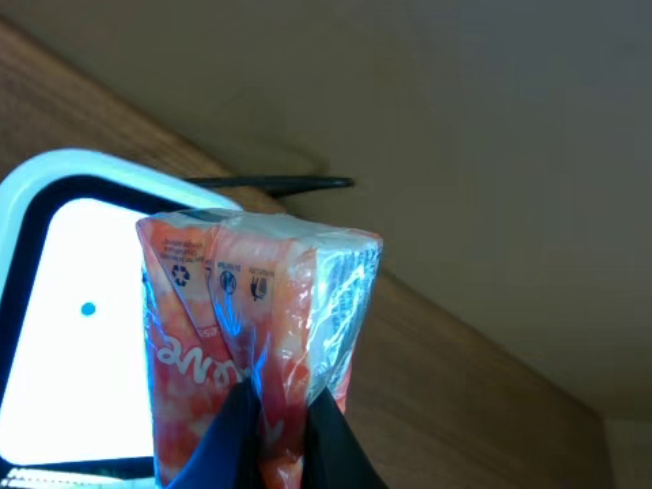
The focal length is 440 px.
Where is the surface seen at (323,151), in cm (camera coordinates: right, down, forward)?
(-0.2, -5.4, 25.6)

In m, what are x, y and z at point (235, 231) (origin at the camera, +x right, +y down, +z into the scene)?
(-0.019, -0.003, 0.089)

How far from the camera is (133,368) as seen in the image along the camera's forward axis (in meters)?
0.128

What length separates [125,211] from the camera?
4.91 inches

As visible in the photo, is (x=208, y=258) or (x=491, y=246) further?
(x=491, y=246)

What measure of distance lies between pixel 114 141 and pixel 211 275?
0.172 meters

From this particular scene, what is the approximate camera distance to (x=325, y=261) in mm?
84

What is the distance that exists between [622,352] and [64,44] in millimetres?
539

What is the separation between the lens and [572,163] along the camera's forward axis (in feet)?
0.776

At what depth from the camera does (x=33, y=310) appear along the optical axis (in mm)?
109

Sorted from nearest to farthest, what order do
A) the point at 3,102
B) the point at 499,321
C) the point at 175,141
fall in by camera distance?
1. the point at 3,102
2. the point at 175,141
3. the point at 499,321

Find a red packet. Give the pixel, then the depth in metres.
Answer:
[260, 326], 0.083 metres

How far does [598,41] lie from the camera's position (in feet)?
0.577

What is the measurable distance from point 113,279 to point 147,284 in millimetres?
37

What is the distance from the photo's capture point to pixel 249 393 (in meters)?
0.084

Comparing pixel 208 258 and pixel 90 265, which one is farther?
pixel 90 265

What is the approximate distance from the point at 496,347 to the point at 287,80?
0.412 m

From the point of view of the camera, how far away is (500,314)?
0.432 meters
